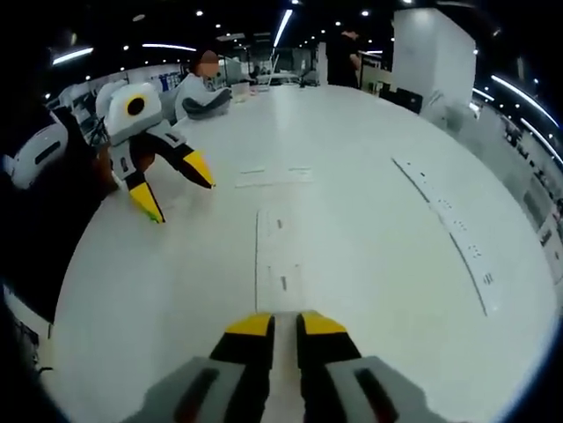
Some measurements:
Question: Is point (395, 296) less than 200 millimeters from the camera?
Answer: Yes

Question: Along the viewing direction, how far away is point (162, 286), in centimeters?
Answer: Roughly 13.5 centimeters

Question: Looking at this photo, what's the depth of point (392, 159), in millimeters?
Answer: Roughly 283 millimeters

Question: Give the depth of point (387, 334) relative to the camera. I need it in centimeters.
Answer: Roughly 10.6 centimeters

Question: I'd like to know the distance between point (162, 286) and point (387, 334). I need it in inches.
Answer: Roughly 7.5 inches

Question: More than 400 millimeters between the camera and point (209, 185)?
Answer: No

